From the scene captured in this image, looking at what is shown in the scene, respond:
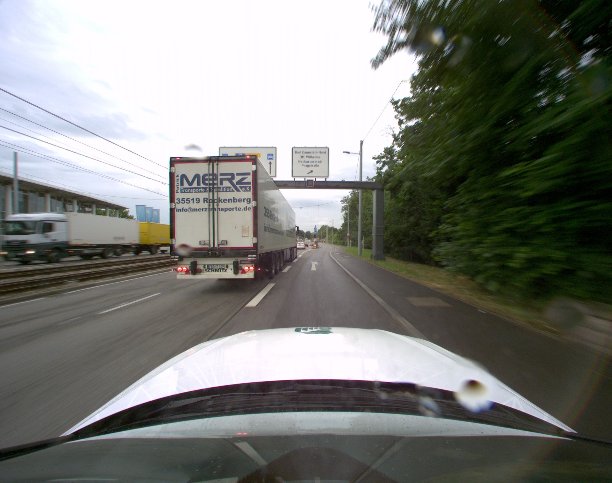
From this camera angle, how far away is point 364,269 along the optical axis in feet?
37.0

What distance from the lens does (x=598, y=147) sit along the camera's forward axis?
309 centimetres

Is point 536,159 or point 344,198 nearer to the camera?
point 536,159

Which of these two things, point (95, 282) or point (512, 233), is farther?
point (95, 282)

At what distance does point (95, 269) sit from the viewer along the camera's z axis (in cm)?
1289

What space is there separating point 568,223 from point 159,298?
8.70 metres

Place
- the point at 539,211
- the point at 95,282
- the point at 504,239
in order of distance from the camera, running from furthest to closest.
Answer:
the point at 95,282 > the point at 504,239 > the point at 539,211

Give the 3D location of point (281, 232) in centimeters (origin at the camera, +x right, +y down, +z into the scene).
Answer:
(-145, -38, 1147)

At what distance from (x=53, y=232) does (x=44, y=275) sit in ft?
33.1

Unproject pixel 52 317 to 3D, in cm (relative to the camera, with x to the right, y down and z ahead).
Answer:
(-542, 160, 481)

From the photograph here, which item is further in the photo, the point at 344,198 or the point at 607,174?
the point at 344,198

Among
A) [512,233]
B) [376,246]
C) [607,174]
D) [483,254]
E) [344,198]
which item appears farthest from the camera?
[344,198]

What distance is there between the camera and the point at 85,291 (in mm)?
7359

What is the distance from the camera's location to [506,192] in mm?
4613

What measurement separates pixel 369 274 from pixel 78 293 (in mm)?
10017

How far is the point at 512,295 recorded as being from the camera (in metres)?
4.55

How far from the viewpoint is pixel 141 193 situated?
5823 mm

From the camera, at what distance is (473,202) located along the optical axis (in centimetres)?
680

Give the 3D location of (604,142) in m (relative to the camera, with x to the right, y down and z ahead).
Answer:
(3.89, -1.27, 3.03)

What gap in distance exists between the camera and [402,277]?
29.0 feet

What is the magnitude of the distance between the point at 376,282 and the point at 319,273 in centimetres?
328

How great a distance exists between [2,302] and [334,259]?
16018 mm

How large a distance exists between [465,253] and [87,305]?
32.3 feet
